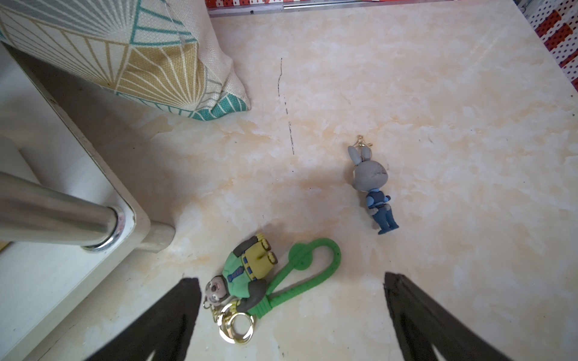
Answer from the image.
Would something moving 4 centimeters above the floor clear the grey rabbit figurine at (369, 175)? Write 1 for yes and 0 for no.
1
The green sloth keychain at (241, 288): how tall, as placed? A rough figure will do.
2 centimeters
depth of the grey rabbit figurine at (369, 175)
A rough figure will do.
19 centimeters
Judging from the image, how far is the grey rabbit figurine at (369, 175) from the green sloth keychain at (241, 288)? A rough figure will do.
15 centimeters
